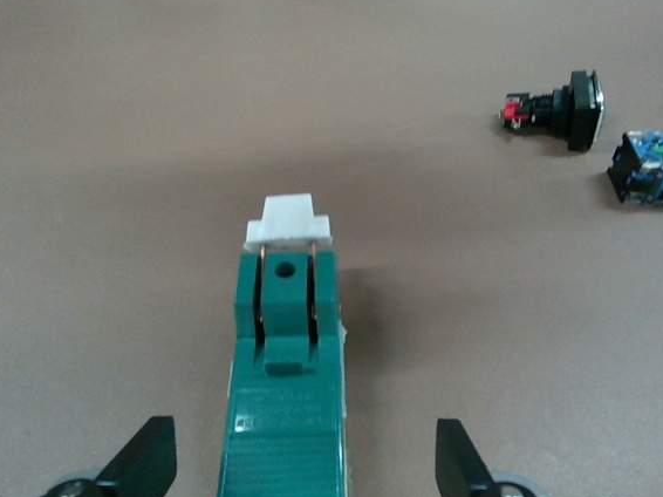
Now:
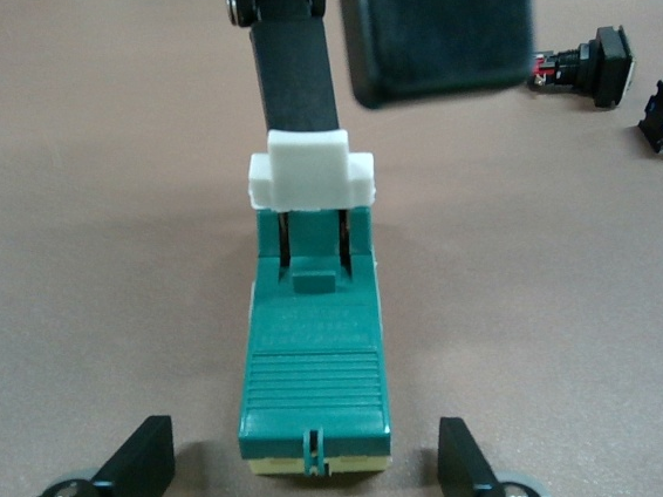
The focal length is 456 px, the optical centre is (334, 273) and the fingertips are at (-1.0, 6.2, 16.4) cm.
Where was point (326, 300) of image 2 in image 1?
[294, 383]
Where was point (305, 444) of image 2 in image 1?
out of view
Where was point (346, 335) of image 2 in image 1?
[310, 418]
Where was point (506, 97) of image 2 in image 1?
[483, 139]
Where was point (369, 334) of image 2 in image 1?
[331, 416]
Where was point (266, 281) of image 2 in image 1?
[243, 362]
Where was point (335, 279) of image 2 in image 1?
[302, 364]
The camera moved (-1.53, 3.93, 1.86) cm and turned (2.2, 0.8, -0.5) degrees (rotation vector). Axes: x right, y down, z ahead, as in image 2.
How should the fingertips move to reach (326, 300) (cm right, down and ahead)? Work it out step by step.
In image 1: (294, 383)
Lens distortion: small
Corrected for the turn = (294, 383) rotated by (-2.2, -0.8, 0.5) degrees = (286, 401)
Disparity in y = 401 - 300 = 101 px
Pixels from centre = 401 - 273 = 128 px
Depth = (focal length · move down - pixels from centre · move ahead) / disparity = (456 · 3.93 - 128 · 1.86) / 101 = (1792.08 - 238.08) / 101 = 1554 / 101 = 15.4 cm
Right of the camera = (x - centre x) · depth / focal length = (326 - 334) · 15.4 / 456 = -0.3 cm
Down from the camera = (y - centre y) · depth / focal length = (300 - 273) · 15.4 / 456 = 0.9 cm
From the fingertips = (right, down, depth) - fingertips = (-0.3, 0.9, 15.4) - (-1.0, 6.2, 16.4) = (0.7, -5.3, -1.0) cm
If I closed now, would that point be between the fingertips? no
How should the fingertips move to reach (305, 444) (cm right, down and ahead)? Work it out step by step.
In image 1: out of view, so can't triangulate
Depth ≈ 12.5 cm
Right of the camera = (x - centre x) · depth / focal length = (305 - 334) · 12.5 / 456 = -0.8 cm
Down from the camera = (y - centre y) · depth / focal length = (444 - 273) · 12.5 / 456 = 4.7 cm
From the fingertips = (right, down, depth) - fingertips = (-0.8, 4.7, 12.5) - (-1.0, 6.2, 16.4) = (0.2, -1.5, -3.9) cm
If I closed now, would that point be between the fingertips? no
